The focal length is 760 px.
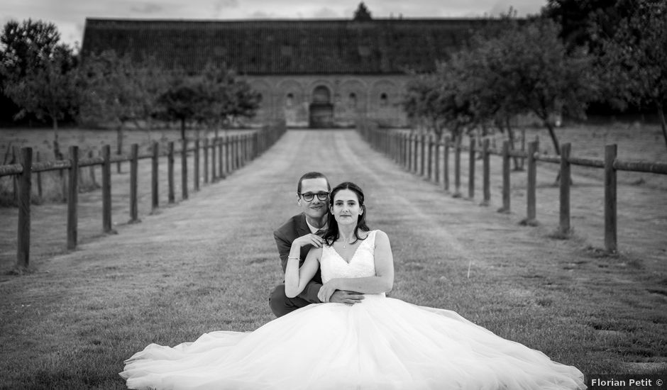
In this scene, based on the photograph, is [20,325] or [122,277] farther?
[122,277]

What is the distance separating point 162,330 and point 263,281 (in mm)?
1904

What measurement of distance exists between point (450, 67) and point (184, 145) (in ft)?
54.1

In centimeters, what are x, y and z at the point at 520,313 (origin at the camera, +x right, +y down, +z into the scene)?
(156, 99, 632)

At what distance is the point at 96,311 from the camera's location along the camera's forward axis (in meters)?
6.46

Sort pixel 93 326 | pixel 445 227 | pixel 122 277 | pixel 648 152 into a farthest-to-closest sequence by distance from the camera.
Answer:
pixel 648 152
pixel 445 227
pixel 122 277
pixel 93 326

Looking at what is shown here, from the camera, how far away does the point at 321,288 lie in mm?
5020

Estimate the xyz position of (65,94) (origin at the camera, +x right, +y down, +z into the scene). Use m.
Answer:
(-10.54, -3.95, 29.78)

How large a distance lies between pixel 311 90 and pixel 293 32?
21.2ft

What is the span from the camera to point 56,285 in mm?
7734

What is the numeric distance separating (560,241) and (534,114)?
14557 mm

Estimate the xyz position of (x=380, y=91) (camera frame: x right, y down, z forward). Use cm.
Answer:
(421, -928, 6762)

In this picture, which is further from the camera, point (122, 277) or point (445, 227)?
point (445, 227)

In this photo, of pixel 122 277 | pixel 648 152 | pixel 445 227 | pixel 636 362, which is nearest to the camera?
pixel 636 362

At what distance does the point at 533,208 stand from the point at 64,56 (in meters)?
23.9

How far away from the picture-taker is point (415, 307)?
501 centimetres

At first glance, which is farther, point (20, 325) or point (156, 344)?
point (20, 325)

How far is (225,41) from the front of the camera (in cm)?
6788

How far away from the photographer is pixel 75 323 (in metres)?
6.04

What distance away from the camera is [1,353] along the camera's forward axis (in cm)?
520

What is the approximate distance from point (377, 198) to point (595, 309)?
10434mm

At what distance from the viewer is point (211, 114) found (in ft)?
128

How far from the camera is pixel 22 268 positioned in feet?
28.2
